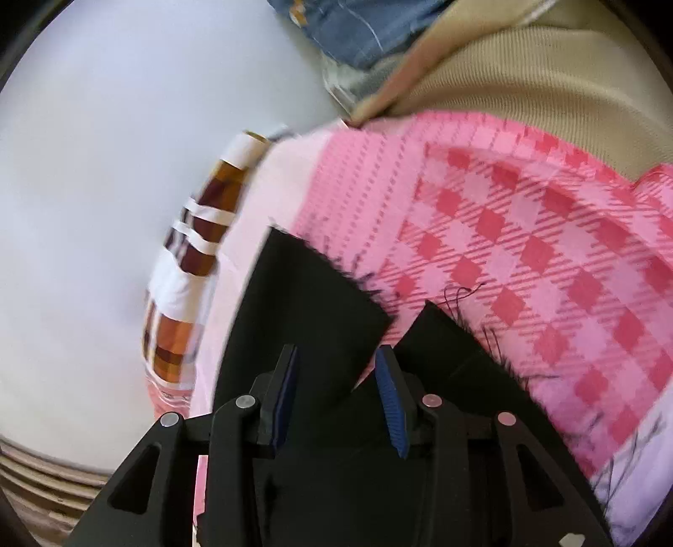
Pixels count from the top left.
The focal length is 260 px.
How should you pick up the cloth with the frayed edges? Pinch a solid fold of the fabric rather than the loose threads, so that you get a firm grip without pulling the edge apart.
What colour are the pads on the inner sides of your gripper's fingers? The pads on the inner sides of your fingers are blue.
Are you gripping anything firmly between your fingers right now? No, your fingers are apart above the black cloth and don't appear to be clamped on anything.
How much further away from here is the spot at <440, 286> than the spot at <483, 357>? 2.0 cm
